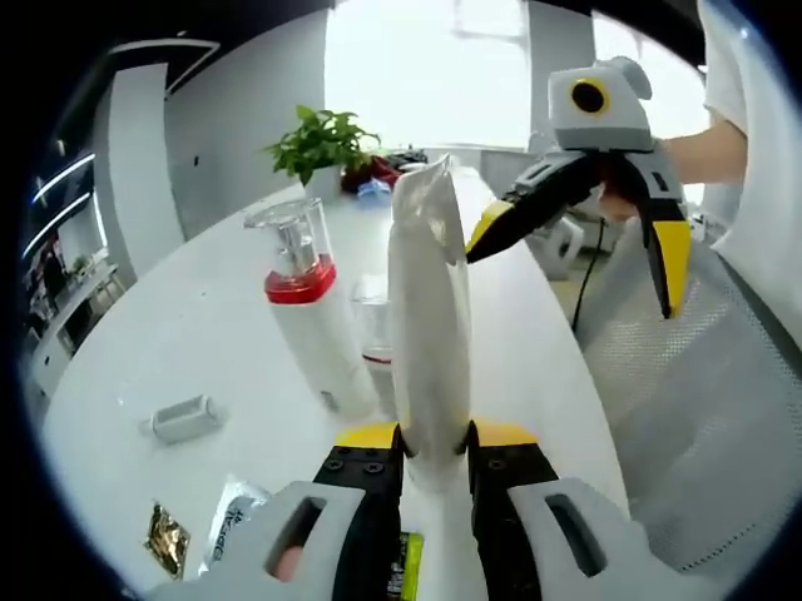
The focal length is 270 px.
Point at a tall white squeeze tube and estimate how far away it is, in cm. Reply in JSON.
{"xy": [427, 269], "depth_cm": 7.1}
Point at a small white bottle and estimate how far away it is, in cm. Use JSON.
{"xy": [307, 299], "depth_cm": 12.8}
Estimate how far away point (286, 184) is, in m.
2.019
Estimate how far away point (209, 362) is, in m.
0.240
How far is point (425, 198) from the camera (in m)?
0.068
